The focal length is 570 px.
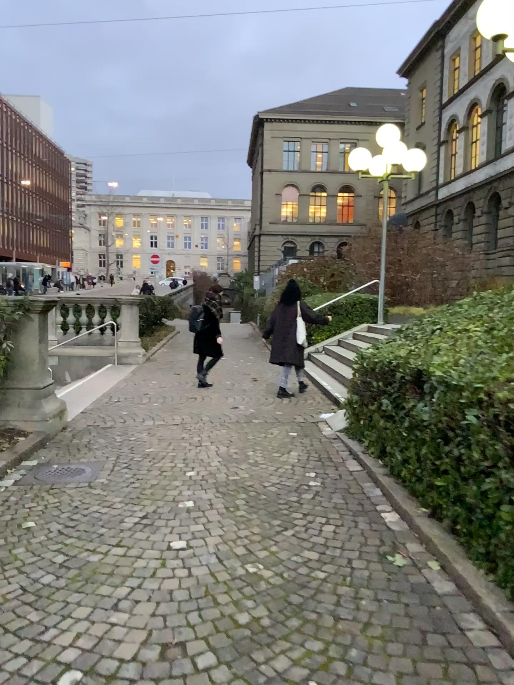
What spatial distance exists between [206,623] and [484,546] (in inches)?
56.2

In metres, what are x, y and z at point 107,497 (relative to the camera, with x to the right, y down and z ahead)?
(-1.05, 1.15, 4.00)

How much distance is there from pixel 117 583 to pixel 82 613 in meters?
0.27

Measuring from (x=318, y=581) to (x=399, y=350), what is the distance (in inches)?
92.6

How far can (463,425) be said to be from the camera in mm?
3186

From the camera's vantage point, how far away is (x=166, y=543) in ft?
10.8

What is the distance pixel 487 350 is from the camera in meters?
3.57

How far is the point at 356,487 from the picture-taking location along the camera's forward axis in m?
4.22

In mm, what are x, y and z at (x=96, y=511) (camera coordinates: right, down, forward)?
(-1061, 1171, 3766)

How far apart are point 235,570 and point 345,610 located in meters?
0.64

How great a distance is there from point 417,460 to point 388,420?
0.78 m

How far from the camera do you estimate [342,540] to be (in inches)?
131

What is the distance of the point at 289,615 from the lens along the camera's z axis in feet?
8.43

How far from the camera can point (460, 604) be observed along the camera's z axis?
2621 millimetres

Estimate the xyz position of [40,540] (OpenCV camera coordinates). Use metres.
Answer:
(-1.28, 1.22, 3.36)

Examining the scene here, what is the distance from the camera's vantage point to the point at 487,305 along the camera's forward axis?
4828 mm

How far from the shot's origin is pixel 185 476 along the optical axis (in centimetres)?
443
